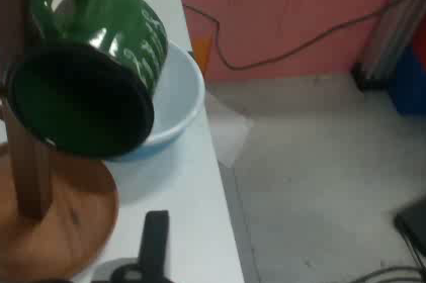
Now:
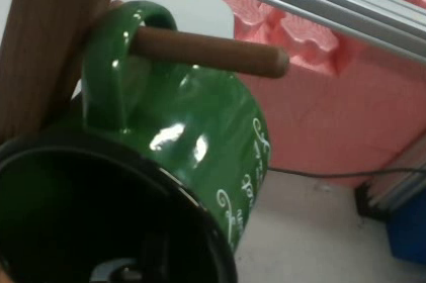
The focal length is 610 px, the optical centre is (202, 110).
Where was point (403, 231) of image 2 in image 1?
[401, 91]
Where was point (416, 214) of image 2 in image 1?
[407, 72]
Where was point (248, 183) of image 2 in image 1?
[146, 44]
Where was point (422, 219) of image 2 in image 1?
[413, 74]
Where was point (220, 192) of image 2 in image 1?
[125, 50]
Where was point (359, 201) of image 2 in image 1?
[357, 79]
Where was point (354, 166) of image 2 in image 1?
[341, 50]
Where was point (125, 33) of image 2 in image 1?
out of view
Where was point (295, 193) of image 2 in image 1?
[299, 91]
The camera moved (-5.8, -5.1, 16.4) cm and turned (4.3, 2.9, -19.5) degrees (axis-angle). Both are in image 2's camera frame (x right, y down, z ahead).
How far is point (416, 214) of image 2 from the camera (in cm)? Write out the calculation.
In image 1: (407, 72)
Lens distortion: small
With the camera's turn undone = (407, 72) rotated by (-4.3, -2.9, 19.5) degrees = (367, 182)
Disparity in x = 367 − 416 = -49 px
Pixels from centre = 367 − 202 = 165 px
Depth = (focal length × move right − pixels from centre × move ahead) / disparity = (610 × (-5.8) − 165 × 16.4) / (-49) = (-3538 − 2706) / (-49) = -6244 / (-49) = 127.4 cm
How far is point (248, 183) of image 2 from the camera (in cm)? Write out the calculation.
In image 1: (146, 44)
Lens distortion: small
With the camera's turn undone = (146, 44) rotated by (-4.3, -2.9, 19.5) degrees = (133, 69)
Disparity in x = 133 − 248 = -115 px
Pixels from centre = 133 − 202 = -69 px
Depth = (focal length × move right − pixels from centre × move ahead) / disparity = (610 × (-5.8) − (-69) × 16.4) / (-115) = (-3538 − (-1131.6)) / (-115) = -2406.4 / (-115) = 20.9 cm
